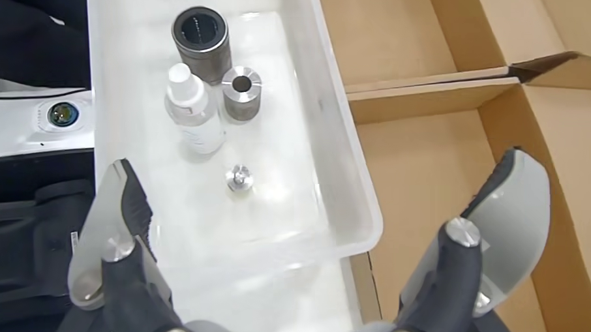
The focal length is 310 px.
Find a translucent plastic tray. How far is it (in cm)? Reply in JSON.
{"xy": [310, 206], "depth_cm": 32.7}
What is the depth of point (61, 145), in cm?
52.6
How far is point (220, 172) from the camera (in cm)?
32.4
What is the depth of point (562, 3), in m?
0.45
